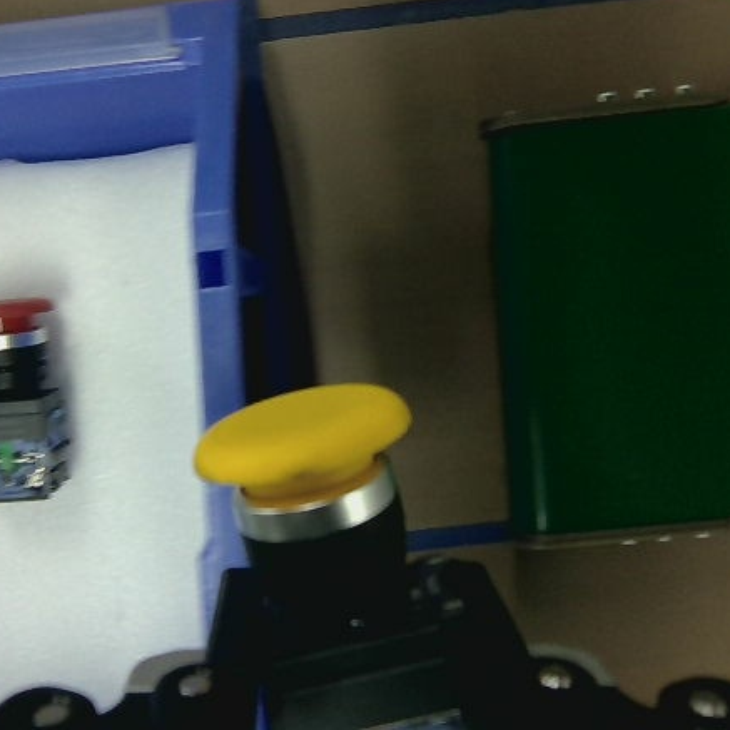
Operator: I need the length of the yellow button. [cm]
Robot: 4.1
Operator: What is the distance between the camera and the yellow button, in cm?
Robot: 13.7
